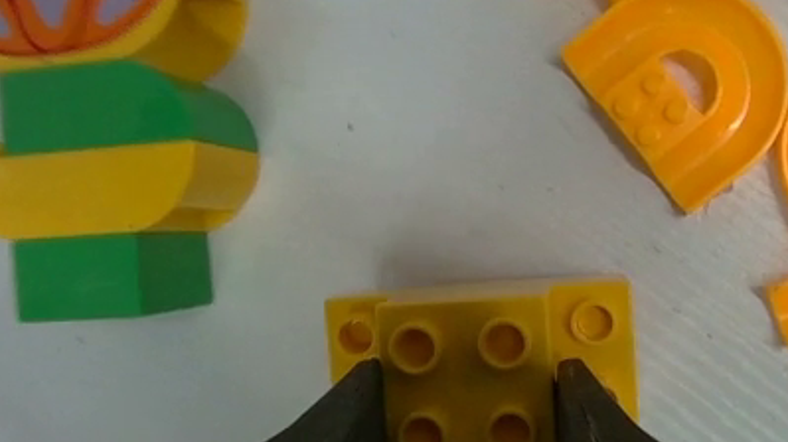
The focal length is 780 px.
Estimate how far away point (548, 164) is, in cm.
18.8
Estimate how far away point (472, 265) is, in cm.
19.2
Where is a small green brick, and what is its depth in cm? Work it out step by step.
Pixel: (87, 103)
Edges: (126, 61), (127, 142)
Size in the image = √((127 - 126)² + (142 - 61)²) = 81 px
Real size ≈ 1.8 cm
Depth = focal length × real size / size in the image = 780 × 1.8 / 81 = 17.3 cm
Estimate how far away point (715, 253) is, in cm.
18.3
